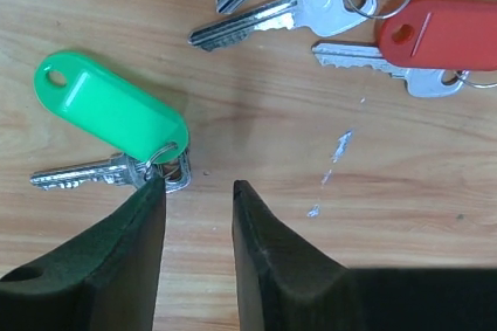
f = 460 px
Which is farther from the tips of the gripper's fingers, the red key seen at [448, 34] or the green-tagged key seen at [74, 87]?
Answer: The red key.
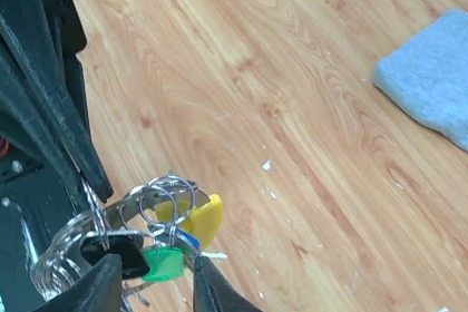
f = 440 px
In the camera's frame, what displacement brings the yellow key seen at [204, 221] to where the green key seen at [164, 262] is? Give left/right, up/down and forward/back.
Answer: Left 17 millimeters, down 16 millimeters, back 15 millimeters.
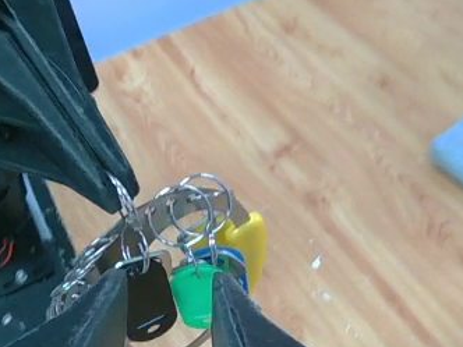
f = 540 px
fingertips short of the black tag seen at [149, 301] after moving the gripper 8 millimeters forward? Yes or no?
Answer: Yes.
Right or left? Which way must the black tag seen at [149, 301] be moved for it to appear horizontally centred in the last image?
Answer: Right.
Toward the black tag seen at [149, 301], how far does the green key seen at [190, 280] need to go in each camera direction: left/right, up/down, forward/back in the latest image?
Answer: Left 14 millimeters, down 7 millimeters, back 3 millimeters.
